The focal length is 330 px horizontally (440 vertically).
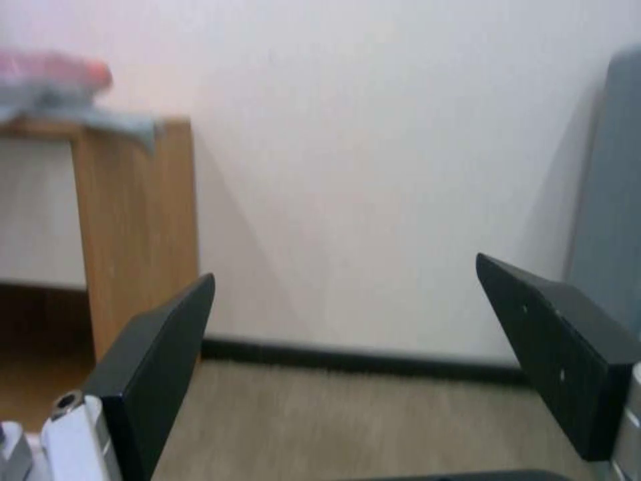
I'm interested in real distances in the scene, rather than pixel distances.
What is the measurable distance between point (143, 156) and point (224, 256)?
11.55 inches

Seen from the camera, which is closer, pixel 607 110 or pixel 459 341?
pixel 607 110

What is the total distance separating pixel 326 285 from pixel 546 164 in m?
0.533

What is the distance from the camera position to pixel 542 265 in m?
0.754

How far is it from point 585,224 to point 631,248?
0.127 metres

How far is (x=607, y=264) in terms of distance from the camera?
61.4cm

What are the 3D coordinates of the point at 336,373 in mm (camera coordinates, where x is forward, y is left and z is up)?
(824, -40, -251)

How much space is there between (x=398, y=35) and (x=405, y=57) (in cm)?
3.7

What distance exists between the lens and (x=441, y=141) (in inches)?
27.92

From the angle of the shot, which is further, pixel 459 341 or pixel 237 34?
pixel 459 341

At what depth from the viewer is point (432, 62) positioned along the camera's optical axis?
67.9 cm

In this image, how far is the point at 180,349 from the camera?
10.0 cm

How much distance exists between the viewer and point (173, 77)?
70.6 centimetres

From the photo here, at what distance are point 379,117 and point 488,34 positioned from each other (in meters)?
0.252

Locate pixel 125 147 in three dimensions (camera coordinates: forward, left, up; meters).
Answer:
(0.484, 0.293, 0.106)

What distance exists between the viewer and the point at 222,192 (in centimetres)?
75.4

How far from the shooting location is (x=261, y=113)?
2.342 feet

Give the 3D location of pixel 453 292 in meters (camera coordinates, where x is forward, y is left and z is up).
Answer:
(0.779, -0.319, -0.092)

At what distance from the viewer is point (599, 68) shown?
66.4 centimetres

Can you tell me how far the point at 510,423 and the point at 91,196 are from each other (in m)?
0.860
